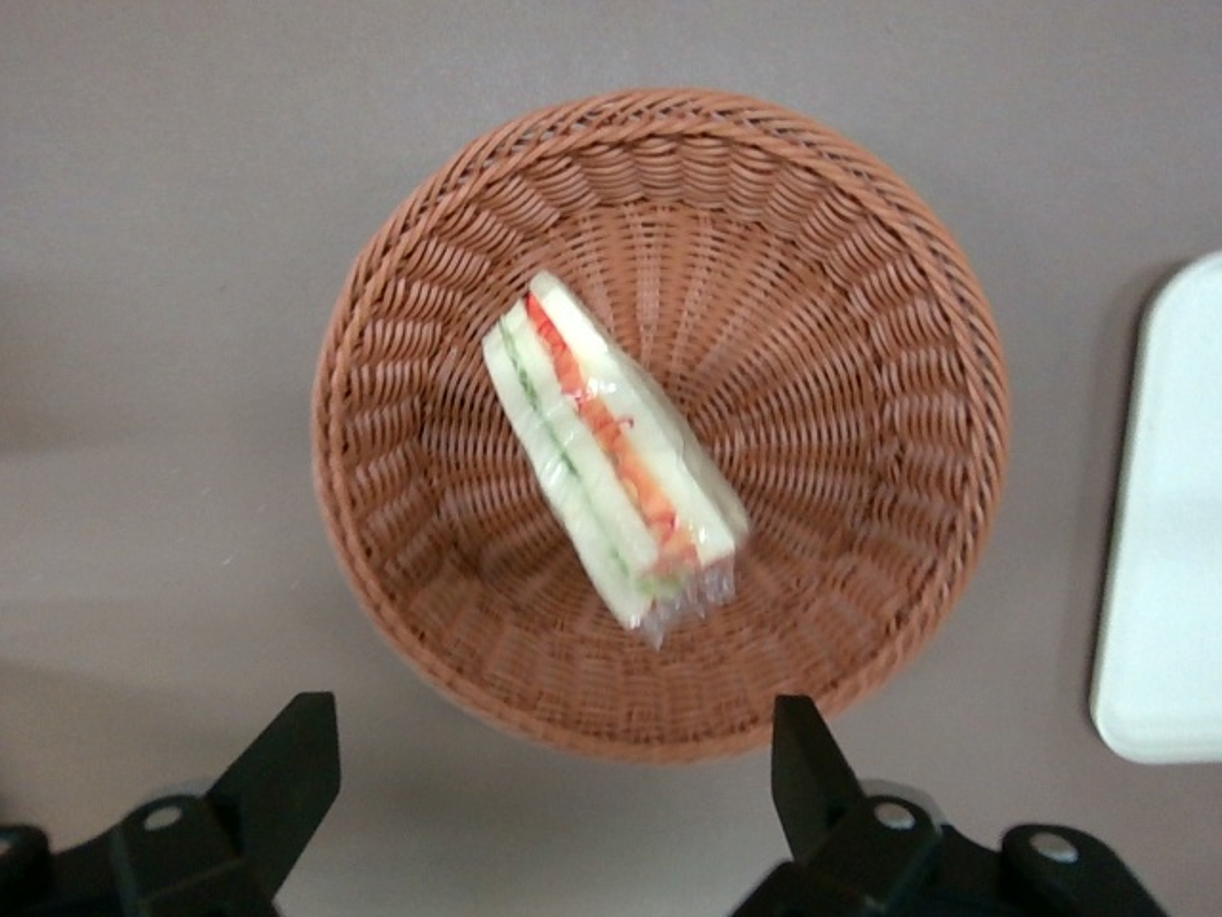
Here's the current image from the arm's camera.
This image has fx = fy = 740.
Question: Check whether the width of the basket is under 20 cm. Write 1 for yes and 0 for no.
Answer: 0

Question: How far does the camera sit from the basket?
Answer: 34.5 cm

Question: Measure how far the basket at pixel [839, 383] and the wrapped sandwich at pixel [611, 453] are from each other.
Answer: 13.9 cm

